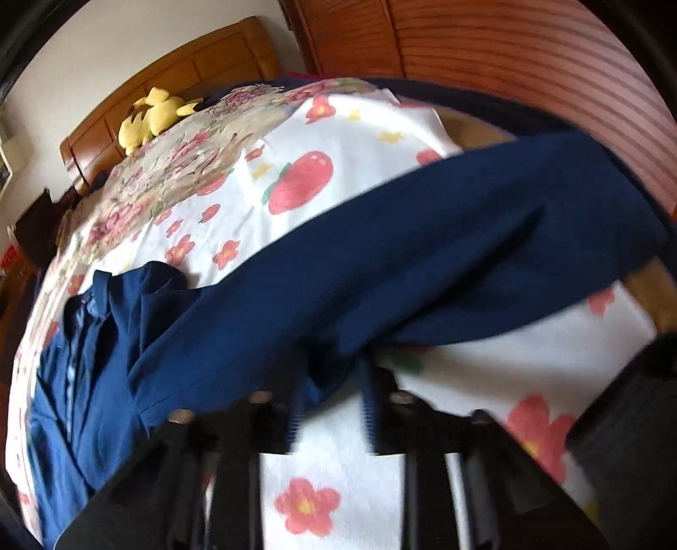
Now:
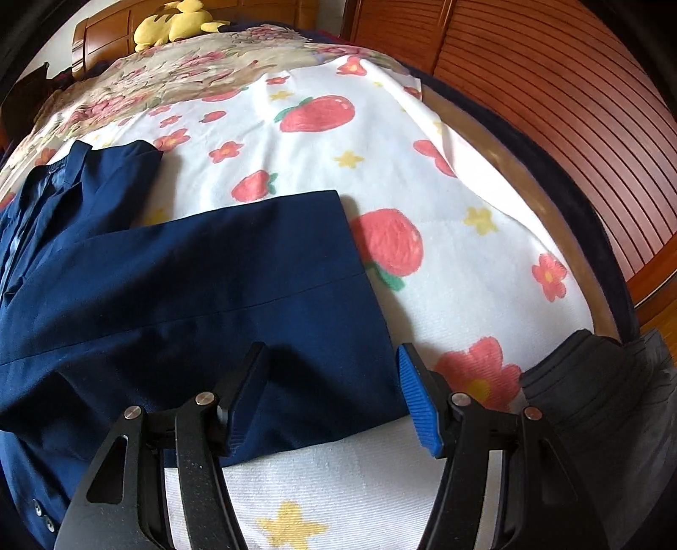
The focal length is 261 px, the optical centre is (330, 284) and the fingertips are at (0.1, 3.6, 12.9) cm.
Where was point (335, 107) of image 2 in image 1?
[313, 166]
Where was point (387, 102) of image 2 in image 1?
[361, 137]
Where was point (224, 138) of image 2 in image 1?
[223, 238]
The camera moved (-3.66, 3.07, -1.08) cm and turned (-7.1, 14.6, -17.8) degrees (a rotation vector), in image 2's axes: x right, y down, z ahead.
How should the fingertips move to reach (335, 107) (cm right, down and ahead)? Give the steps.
Match in image 1: (313, 166)
Lens distortion: large, but it mostly cancels out here
Without the rotation = (313, 166) rotated by (7.1, -14.6, 17.8) degrees = (288, 110)
Parallax in x = 288 − 335 = -47 px
Pixels from centre = 288 − 330 = -42 px
Depth = (focal length × move right − pixels from centre × move ahead) ÷ parallax = (261 × (-3.66) − (-42) × (-1.08)) ÷ (-47) = (-955.26 − 45.36) ÷ (-47) = -1000.62 ÷ (-47) = 21.3 cm
Right of the camera ≈ 0.5 cm
Down from the camera ≈ -17.4 cm
From the fingertips = (right, down, depth) − fingertips = (0.5, -17.4, 21.3) − (0.1, 3.6, 12.9) = (0.4, -21.0, 8.4) cm
Between the fingers? no
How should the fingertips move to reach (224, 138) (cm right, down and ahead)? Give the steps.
Match in image 1: (223, 238)
Lens distortion: too large to triangulate
Depth by eye ≈ 22.0 cm
Right of the camera ≈ -10.8 cm
Down from the camera ≈ -14.9 cm
From the fingertips = (right, down, depth) − fingertips = (-10.8, -14.9, 22.0) − (0.1, 3.6, 12.9) = (-10.9, -18.5, 9.1) cm
Between the fingers? no
